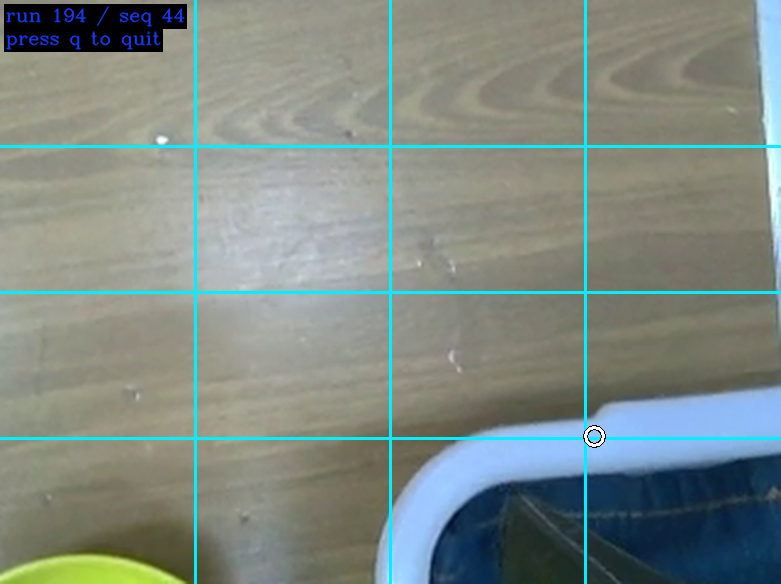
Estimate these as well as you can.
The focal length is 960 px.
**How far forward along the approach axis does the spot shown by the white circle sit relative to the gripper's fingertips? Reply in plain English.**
2.7 inches.

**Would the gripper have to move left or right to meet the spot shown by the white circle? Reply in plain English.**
That's right.

